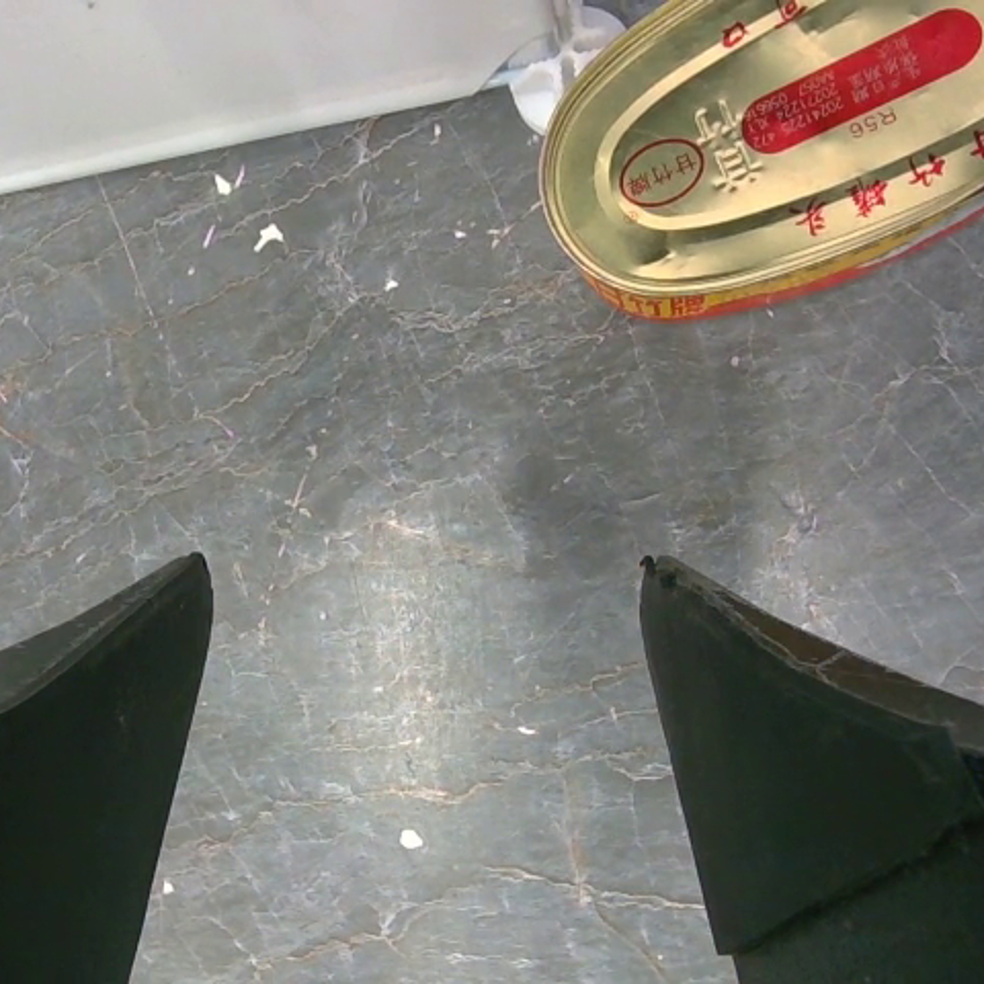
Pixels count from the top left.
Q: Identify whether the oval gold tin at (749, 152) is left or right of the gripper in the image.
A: Right.
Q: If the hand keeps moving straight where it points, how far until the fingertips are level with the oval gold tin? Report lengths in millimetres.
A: 96 mm.
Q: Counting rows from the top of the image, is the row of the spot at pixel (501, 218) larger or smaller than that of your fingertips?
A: Smaller.
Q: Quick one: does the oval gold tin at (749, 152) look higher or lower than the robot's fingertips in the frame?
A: Higher.
